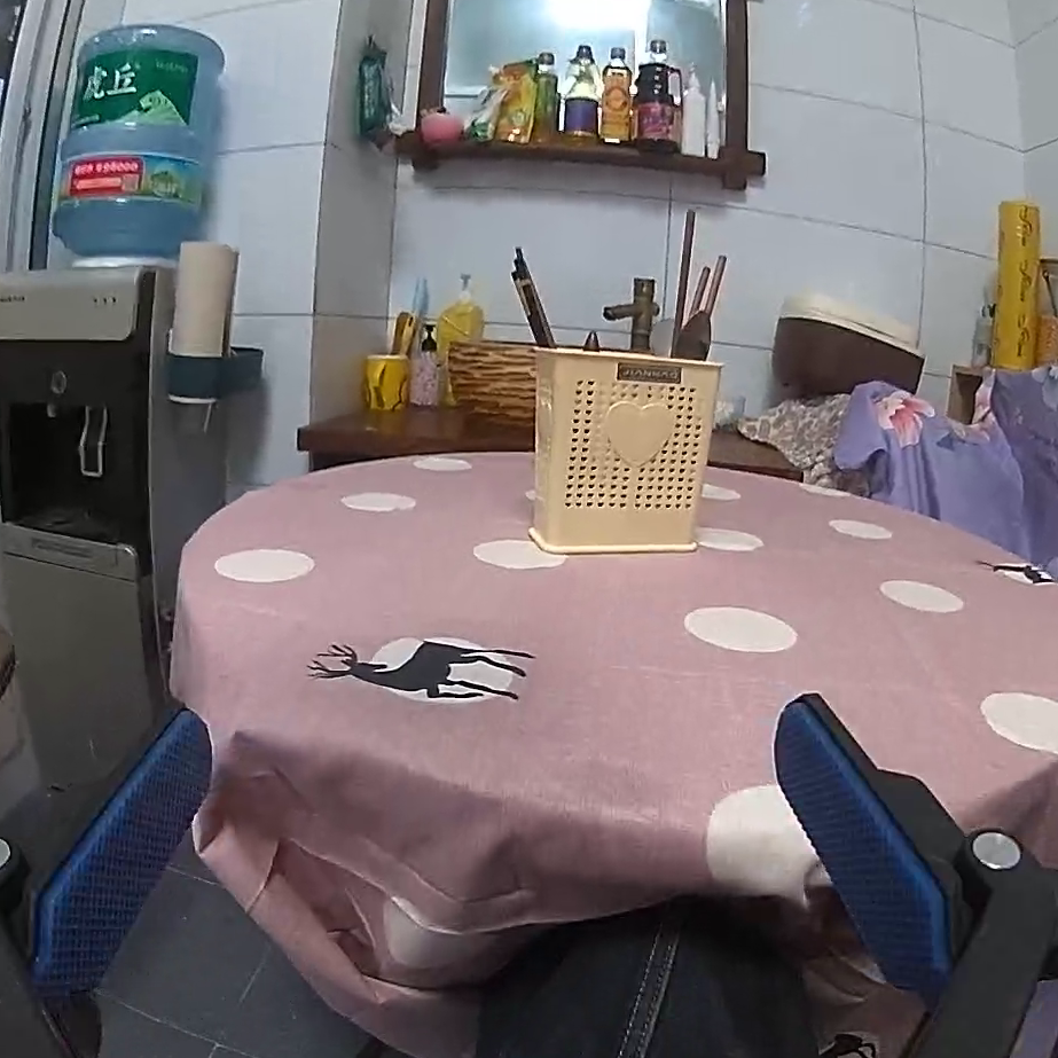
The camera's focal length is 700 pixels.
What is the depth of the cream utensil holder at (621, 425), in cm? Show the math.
Real size ≈ 13.9 cm
Opposite edges: (535, 449), (707, 456)
Apparent size = √((707 − 535)² + (456 − 449)²) = 172 px
Depth = focal length × real size ÷ apparent size = 700 × 13.9 ÷ 172 = 56.6 cm
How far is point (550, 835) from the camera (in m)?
0.240
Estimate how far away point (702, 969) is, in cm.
24.1
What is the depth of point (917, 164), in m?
1.238
